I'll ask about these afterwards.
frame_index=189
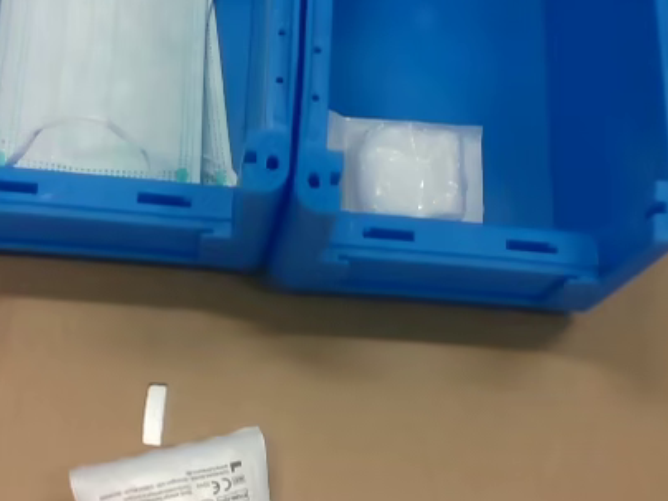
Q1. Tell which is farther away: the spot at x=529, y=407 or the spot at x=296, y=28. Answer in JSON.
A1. {"answer": "spot at x=529, y=407"}

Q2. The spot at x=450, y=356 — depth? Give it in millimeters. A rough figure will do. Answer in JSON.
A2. {"answer_mm": 457}

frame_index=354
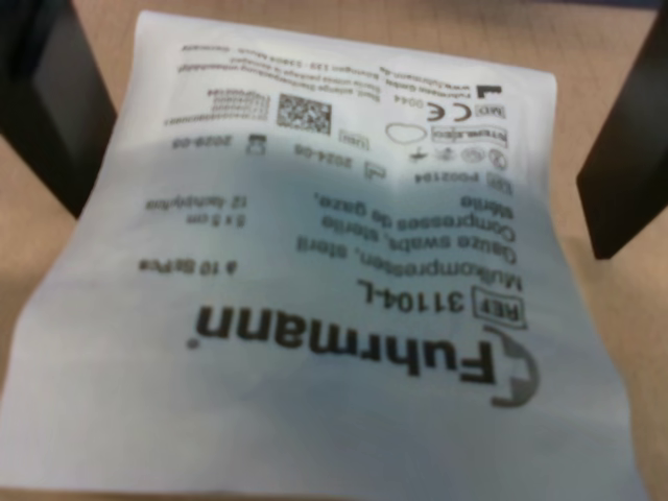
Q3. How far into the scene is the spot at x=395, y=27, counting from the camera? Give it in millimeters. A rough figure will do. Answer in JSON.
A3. {"answer_mm": 167}

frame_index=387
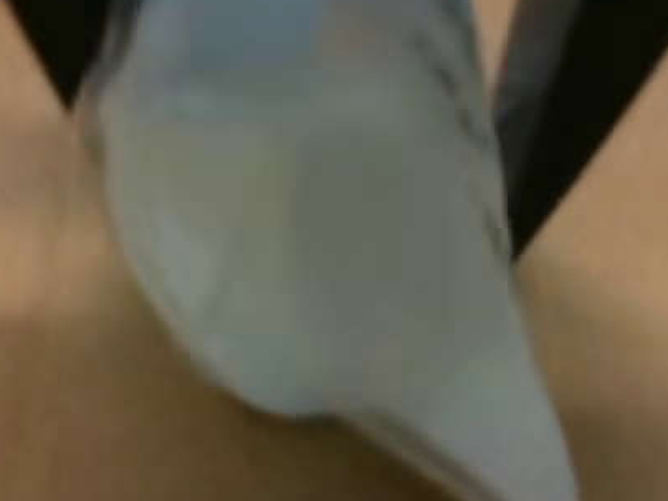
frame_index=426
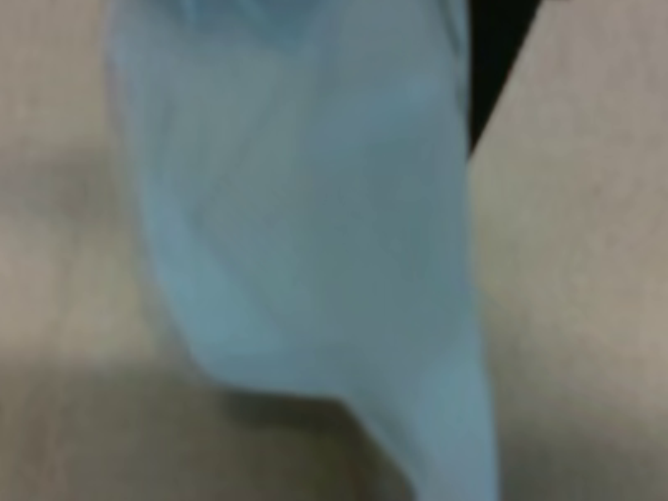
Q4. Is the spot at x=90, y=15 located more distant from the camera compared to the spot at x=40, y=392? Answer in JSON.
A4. {"answer": true}

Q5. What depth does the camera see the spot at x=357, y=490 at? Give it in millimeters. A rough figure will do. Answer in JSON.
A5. {"answer_mm": 107}

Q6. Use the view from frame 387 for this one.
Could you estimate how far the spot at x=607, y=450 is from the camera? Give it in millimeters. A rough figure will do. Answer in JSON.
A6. {"answer_mm": 112}

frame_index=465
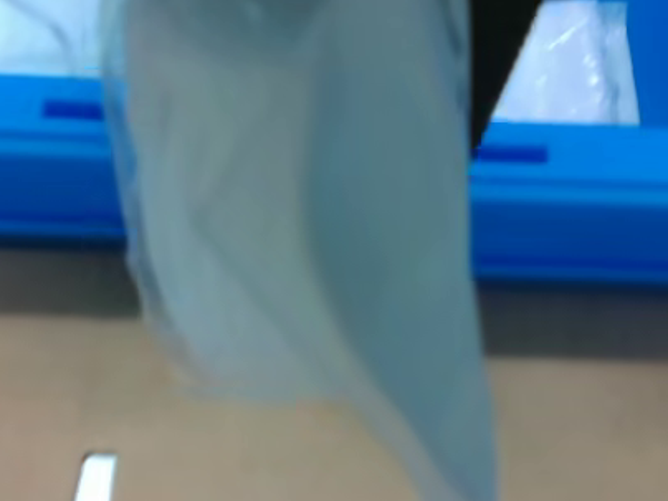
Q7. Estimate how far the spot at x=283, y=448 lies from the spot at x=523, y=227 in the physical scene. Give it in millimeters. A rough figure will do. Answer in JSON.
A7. {"answer_mm": 78}

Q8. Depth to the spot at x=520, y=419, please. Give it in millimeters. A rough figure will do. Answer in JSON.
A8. {"answer_mm": 258}

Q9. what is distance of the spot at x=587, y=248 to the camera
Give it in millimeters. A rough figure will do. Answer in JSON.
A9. {"answer_mm": 253}

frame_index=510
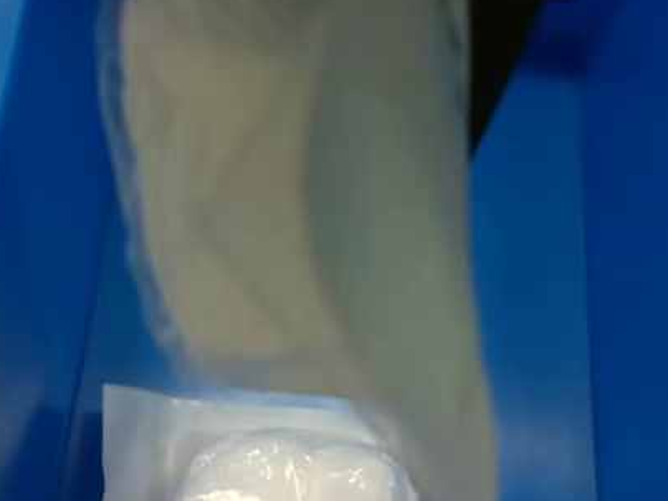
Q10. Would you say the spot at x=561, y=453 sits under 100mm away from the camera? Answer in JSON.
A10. {"answer": false}

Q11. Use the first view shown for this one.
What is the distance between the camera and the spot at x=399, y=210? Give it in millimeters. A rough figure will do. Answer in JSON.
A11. {"answer_mm": 456}

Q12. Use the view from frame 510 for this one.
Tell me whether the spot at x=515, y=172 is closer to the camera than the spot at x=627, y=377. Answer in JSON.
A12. {"answer": false}

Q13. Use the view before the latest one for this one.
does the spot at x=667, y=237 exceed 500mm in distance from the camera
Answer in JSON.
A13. {"answer": false}

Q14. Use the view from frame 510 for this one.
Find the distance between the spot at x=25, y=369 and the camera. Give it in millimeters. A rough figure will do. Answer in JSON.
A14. {"answer_mm": 178}

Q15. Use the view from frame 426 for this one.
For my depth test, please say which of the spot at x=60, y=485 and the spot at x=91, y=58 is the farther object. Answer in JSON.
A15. {"answer": "spot at x=91, y=58"}

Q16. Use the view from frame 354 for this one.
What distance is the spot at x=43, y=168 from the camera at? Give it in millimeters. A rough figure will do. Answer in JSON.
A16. {"answer_mm": 96}

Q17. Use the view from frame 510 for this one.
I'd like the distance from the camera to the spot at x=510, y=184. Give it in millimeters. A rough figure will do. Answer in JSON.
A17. {"answer_mm": 285}

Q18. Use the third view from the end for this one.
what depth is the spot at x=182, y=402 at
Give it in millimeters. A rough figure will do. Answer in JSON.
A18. {"answer_mm": 116}

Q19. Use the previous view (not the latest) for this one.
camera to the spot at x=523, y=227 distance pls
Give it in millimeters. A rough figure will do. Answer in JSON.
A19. {"answer_mm": 240}

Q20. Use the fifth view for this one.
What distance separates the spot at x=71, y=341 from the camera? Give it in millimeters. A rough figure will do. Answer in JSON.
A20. {"answer_mm": 257}

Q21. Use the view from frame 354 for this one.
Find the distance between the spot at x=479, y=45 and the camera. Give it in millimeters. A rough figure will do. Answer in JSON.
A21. {"answer_mm": 166}

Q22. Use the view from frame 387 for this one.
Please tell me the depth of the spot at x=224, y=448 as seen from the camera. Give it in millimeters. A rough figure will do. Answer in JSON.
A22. {"answer_mm": 108}

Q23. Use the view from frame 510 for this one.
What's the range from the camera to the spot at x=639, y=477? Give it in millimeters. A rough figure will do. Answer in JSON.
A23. {"answer_mm": 225}

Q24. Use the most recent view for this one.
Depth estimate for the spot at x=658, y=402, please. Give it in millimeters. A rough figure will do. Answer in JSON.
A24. {"answer_mm": 220}

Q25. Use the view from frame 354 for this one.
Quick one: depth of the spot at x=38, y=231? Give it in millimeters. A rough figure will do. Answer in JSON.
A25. {"answer_mm": 118}

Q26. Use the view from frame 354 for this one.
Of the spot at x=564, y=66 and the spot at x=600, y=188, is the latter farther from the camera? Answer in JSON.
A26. {"answer": false}

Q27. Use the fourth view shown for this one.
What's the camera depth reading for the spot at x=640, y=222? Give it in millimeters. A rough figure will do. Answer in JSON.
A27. {"answer_mm": 140}

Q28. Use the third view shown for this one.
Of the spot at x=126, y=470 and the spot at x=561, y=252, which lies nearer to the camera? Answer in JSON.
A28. {"answer": "spot at x=126, y=470"}

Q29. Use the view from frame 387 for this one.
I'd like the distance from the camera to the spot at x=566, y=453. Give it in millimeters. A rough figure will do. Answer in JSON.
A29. {"answer_mm": 107}

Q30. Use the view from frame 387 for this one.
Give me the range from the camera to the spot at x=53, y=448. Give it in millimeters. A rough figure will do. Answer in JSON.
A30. {"answer_mm": 105}

